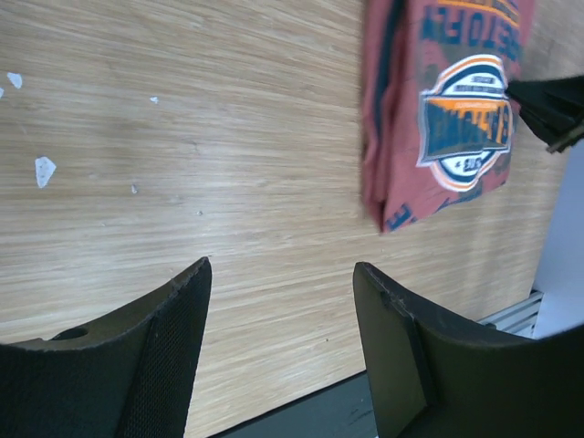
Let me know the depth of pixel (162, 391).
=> 8.8 cm
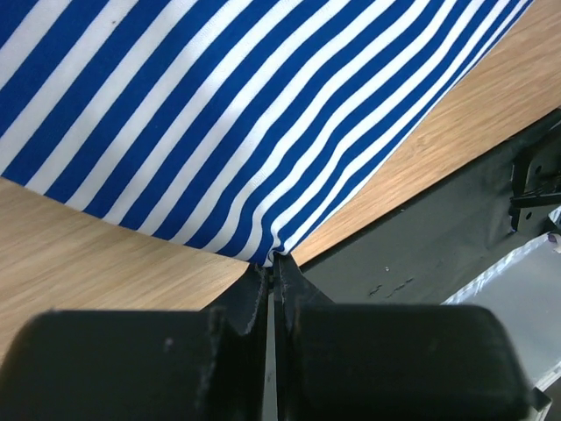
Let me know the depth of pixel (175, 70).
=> 10.1 cm
